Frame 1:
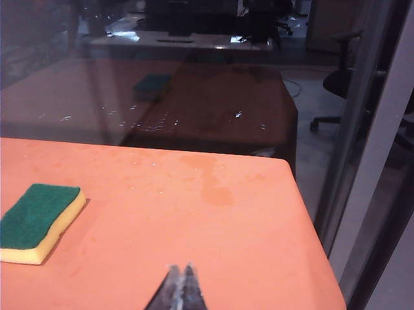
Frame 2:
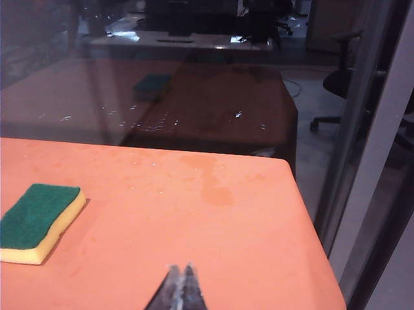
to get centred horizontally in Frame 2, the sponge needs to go right.
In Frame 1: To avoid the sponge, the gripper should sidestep right.
